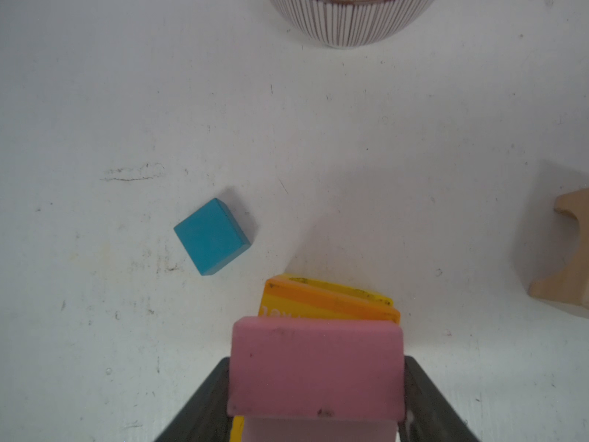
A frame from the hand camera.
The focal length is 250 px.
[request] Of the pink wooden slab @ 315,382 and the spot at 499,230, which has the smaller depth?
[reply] pink wooden slab @ 315,382
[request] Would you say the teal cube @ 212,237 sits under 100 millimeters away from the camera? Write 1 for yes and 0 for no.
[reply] 0
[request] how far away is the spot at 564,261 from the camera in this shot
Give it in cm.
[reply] 12.6
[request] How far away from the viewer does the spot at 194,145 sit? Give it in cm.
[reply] 16.2
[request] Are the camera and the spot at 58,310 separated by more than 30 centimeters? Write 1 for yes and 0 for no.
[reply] 0
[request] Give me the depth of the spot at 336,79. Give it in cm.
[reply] 15.7
